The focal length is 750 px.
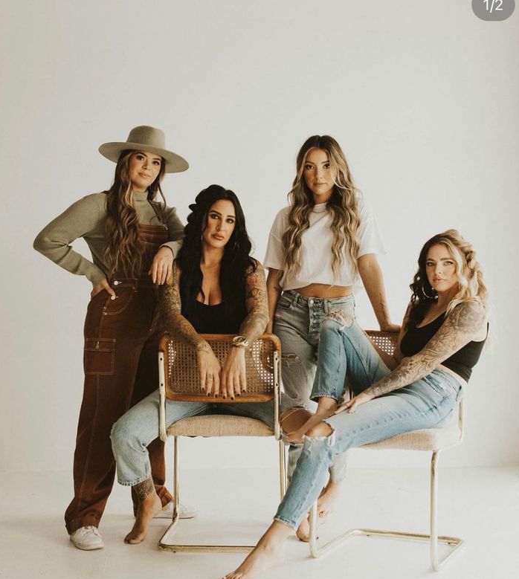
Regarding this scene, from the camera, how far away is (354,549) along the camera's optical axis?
3.04 metres

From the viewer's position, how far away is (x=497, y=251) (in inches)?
184

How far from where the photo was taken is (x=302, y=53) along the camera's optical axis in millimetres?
4557

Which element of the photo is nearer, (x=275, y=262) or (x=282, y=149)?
(x=275, y=262)

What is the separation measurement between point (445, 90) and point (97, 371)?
2.84 m

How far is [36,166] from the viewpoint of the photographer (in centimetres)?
442

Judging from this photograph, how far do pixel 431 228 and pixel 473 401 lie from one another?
1.13m

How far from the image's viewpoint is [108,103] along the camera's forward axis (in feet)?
14.6

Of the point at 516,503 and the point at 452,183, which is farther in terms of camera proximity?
the point at 452,183

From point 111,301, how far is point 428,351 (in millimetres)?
1322

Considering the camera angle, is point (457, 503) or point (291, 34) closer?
point (457, 503)

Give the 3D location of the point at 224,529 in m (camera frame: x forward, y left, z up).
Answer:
(3.31, 0.15, -1.07)

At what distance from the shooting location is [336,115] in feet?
15.0

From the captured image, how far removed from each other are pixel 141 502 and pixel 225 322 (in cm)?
81

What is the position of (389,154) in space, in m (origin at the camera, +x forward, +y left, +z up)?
(4.59, -0.80, 0.83)

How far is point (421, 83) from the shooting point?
462 cm

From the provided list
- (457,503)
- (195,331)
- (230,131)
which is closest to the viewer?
(195,331)

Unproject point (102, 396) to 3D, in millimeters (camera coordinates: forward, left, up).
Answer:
(3150, 664, -452)

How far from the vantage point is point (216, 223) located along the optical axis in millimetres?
3044

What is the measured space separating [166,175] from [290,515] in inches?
97.8

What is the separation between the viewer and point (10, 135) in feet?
14.5

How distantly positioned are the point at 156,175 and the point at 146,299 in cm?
56

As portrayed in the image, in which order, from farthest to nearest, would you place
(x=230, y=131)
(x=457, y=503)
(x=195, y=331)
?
(x=230, y=131)
(x=457, y=503)
(x=195, y=331)
